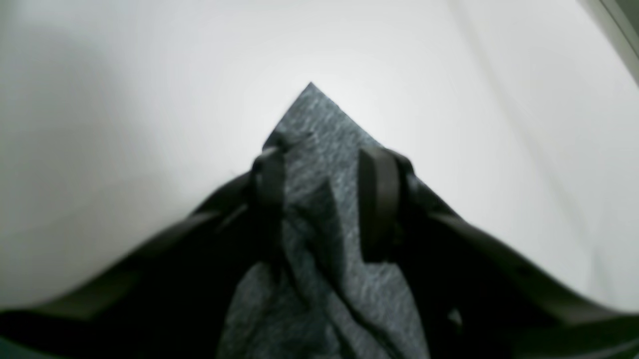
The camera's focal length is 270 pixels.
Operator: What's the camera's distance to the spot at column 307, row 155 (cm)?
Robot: It's about 13.8 cm away.
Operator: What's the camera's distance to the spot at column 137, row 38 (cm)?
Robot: It's about 13.2 cm away.
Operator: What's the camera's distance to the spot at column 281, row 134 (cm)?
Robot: It's about 14.4 cm away.
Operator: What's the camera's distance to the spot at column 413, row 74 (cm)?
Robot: It's about 18.0 cm away.
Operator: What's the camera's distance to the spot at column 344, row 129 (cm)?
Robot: It's about 15.4 cm away.
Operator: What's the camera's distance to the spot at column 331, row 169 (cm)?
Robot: It's about 14.7 cm away.
